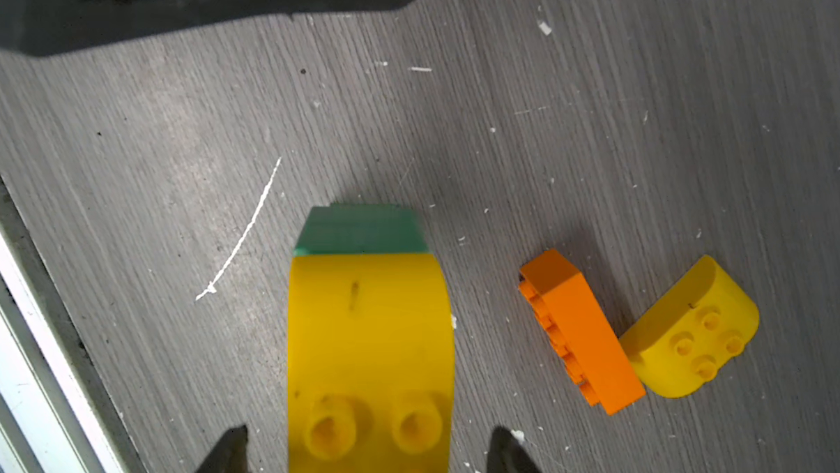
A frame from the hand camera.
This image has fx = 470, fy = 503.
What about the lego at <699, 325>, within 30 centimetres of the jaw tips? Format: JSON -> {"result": true}
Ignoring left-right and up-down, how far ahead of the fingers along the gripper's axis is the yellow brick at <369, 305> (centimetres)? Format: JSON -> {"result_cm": 1.0}
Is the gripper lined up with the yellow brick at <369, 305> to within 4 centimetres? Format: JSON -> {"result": true}
